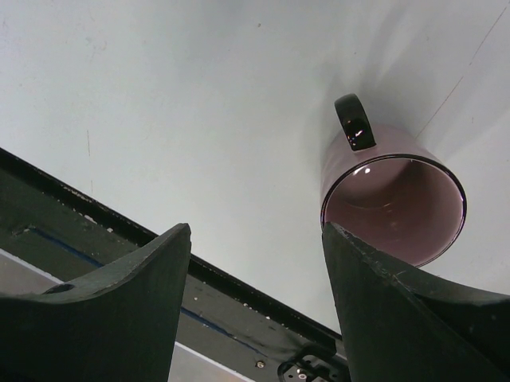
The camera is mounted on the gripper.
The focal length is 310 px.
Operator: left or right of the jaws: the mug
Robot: right
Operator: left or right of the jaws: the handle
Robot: right
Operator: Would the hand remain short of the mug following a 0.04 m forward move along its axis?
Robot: Yes
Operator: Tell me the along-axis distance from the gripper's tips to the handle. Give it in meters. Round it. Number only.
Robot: 0.07
